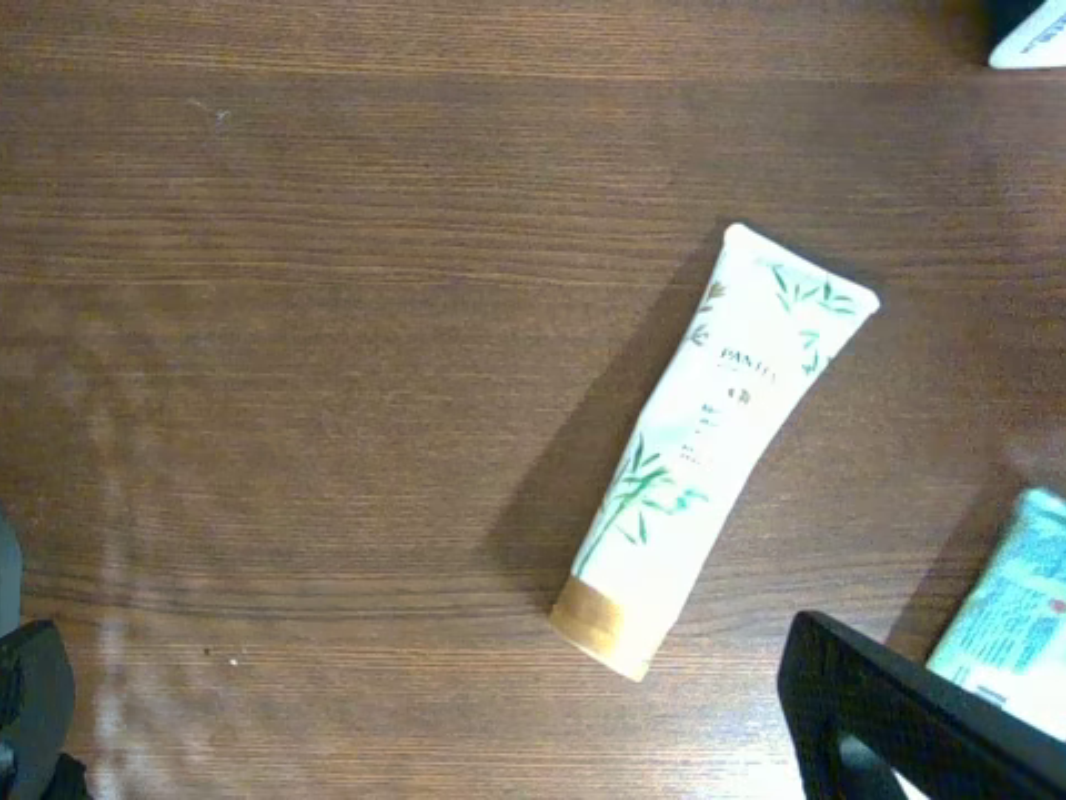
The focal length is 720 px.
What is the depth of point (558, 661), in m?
0.351
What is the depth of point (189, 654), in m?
0.350
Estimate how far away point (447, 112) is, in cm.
36.0
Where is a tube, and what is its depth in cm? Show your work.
Location: (780, 312)
Edges: (599, 660), (806, 261)
Size in pixels = sqrt((806 - 599)^2 + (660 - 261)^2) = 449 px
Physical size: about 21.2 cm
Distance = focal length * physical size / size in pixels = 720 * 21.2 / 449 = 34.0 cm
